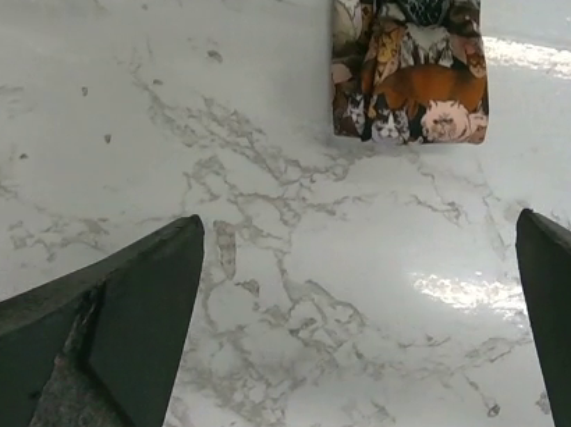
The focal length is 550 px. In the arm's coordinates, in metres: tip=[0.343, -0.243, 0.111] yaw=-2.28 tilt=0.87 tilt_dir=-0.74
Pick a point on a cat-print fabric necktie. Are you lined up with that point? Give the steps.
Cat-print fabric necktie: at (408, 81)
Spot straight below the gripper: (352, 200)
Gap right in the picture ≈ 0.021 m
Gap up in the picture ≈ 0.049 m
Picture right, in the arm's axes = (cos(yaw), sin(yaw)) = (cos(-2.28), sin(-2.28)) = (-0.651, -0.759)
Picture up, in the arm's axes = (-sin(yaw), cos(yaw)) = (0.759, -0.651)
Move = gap right × picture right + gap up × picture up = 0.021 × (-0.651, -0.759) + 0.049 × (0.759, -0.651) = (0.024, -0.048) m
Target = tip + move = (0.343, -0.243) + (0.024, -0.048) = (0.367, -0.291) m
Distance to move = √(0.024² + (-0.048)²) = 0.054 m
Lined up (within 0.02 m)? 0.054 ≥ 0.02, so no
